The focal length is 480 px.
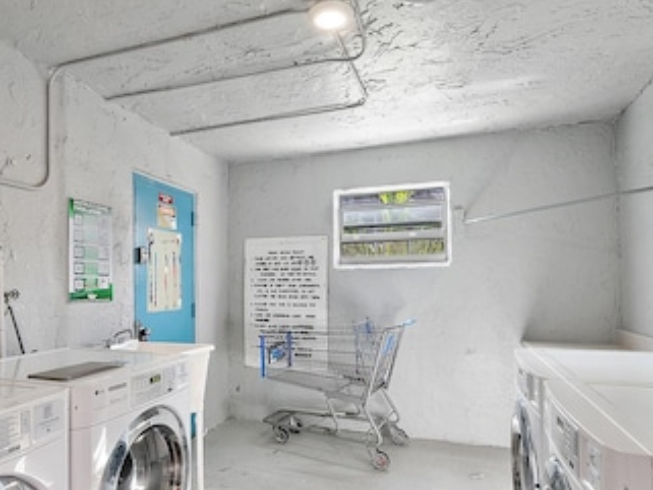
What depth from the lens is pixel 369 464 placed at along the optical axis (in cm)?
298

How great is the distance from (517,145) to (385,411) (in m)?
2.08

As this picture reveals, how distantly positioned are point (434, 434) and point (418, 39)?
262cm

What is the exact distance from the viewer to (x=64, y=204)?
2.17 meters

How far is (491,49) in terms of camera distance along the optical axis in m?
2.38

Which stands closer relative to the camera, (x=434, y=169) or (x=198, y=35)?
(x=198, y=35)

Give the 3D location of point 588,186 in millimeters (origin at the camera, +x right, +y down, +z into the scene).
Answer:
(1643, -345, 3470)

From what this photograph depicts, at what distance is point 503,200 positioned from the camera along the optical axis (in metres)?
3.57

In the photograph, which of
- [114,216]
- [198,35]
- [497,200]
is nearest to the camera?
[198,35]

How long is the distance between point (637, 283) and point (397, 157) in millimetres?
1676

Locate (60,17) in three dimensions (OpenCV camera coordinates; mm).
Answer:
(-1020, -851, 1785)

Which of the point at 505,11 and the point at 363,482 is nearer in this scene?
the point at 505,11

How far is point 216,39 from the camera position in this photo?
2062 mm

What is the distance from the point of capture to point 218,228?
3831 mm

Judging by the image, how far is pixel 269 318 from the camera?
3.79 metres

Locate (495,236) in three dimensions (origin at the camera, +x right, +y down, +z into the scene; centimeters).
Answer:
(112, -2, 357)

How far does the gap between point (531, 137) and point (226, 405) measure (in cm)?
297

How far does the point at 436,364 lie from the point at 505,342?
0.48 metres

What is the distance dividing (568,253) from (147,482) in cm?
301

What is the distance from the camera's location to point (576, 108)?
320cm

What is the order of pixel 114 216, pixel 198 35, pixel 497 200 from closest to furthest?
pixel 198 35, pixel 114 216, pixel 497 200

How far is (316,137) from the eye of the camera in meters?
3.44

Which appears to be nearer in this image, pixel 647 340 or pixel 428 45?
pixel 428 45
